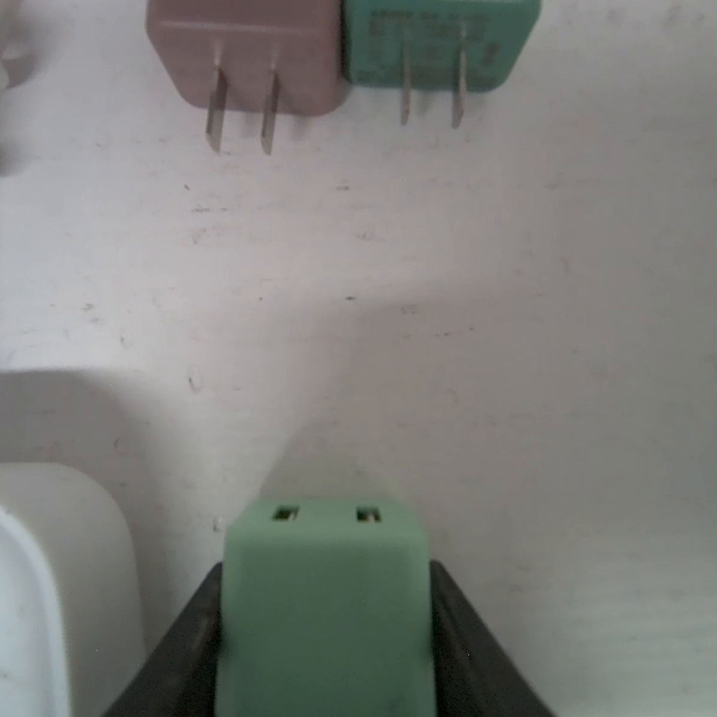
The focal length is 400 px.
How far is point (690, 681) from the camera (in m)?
0.095
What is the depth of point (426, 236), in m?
0.102
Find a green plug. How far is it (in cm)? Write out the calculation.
Pixel: (324, 648)
Edge pixels: (220, 608), (431, 608)
Size in the image = 431 - 220 = 211 px
Real size: about 3.9 cm
Distance = focal length * real size / size in the image = 400 * 3.9 / 211 = 7.4 cm
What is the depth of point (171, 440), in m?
0.100
